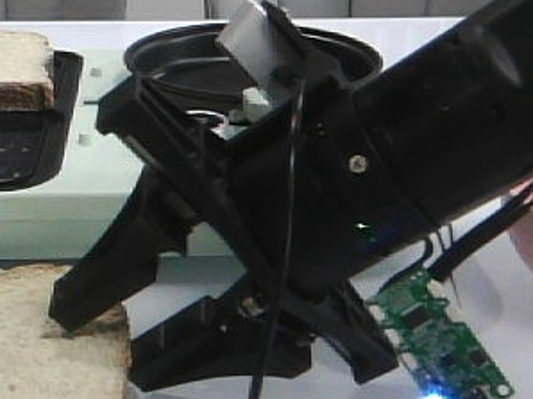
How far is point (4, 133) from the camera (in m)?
0.515
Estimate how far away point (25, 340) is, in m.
0.355
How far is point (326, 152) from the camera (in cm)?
29.5
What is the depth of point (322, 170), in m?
0.293
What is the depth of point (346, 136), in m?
0.291
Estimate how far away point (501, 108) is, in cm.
26.9
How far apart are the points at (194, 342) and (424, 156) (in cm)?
12.3
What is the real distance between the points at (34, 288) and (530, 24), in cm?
22.8
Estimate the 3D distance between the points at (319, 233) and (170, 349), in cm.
9.3
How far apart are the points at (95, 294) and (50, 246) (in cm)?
10.4
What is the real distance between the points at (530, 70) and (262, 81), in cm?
12.2
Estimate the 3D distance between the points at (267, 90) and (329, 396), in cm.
13.4
